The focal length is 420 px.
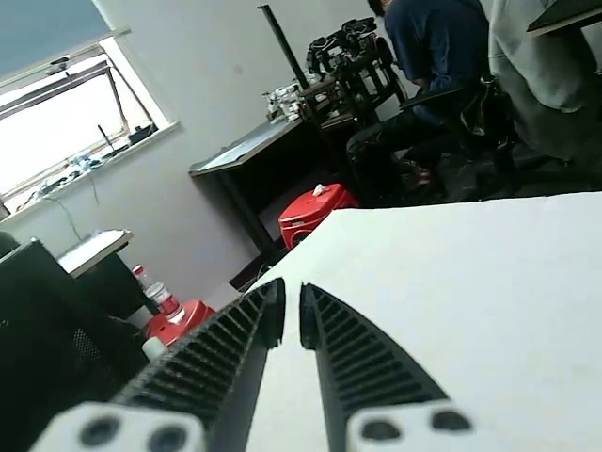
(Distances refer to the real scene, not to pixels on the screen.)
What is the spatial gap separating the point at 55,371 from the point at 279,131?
148.2 centimetres

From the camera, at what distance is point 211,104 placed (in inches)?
87.94

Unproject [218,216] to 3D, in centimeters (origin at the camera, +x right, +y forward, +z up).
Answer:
(-47.4, 222.0, 5.4)

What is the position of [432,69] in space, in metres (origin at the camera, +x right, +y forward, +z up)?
(0.402, 1.392, 0.513)

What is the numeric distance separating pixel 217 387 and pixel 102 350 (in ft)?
1.83

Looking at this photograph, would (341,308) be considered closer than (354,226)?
Yes

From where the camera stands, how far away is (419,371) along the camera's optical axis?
0.09 metres

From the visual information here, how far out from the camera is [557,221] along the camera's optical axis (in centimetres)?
39.5

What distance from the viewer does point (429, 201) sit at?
1.76 metres

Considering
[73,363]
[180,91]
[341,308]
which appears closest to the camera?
[341,308]

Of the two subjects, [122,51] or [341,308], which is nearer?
[341,308]

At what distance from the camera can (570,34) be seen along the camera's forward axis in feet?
3.49

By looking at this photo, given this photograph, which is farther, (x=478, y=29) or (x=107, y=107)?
(x=107, y=107)

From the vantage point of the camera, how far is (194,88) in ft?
7.18

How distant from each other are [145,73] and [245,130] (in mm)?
562

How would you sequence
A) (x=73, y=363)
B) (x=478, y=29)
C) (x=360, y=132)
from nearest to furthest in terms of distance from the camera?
(x=73, y=363) → (x=478, y=29) → (x=360, y=132)

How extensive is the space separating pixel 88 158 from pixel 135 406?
84.81 inches

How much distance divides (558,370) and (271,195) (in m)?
1.95

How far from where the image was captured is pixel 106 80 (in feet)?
6.55

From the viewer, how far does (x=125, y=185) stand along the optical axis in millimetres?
1988

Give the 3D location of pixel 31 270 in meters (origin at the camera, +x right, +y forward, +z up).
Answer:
(-0.312, 0.479, -0.050)

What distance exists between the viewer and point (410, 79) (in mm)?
1448

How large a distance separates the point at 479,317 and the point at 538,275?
0.202 ft
